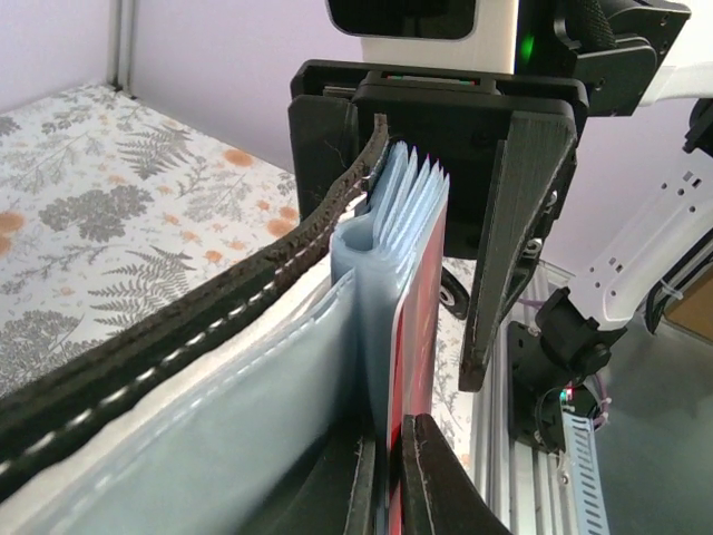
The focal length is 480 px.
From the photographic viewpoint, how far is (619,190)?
0.764m

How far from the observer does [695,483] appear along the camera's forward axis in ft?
1.931

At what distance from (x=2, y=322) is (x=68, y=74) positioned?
18.41 inches

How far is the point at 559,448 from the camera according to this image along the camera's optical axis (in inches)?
21.58

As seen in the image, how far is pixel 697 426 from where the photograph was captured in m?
0.675

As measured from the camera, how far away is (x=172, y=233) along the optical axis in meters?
0.603

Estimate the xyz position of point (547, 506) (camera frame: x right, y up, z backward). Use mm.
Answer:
(201, -251, -493)

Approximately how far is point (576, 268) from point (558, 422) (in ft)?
1.248

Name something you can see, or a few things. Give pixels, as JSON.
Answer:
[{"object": "outer sleeve", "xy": [430, 290]}]

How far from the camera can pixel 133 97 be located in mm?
834

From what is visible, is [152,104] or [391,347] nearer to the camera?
[391,347]

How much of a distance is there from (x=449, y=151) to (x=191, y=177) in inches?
23.77

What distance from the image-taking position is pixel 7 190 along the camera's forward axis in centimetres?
56.1

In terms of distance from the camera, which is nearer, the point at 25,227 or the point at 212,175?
the point at 25,227

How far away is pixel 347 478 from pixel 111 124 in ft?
2.575

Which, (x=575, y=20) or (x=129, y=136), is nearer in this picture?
(x=575, y=20)

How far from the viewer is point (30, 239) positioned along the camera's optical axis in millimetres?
523

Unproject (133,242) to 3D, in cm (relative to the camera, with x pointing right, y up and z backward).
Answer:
(-25.8, 2.9, -56.9)
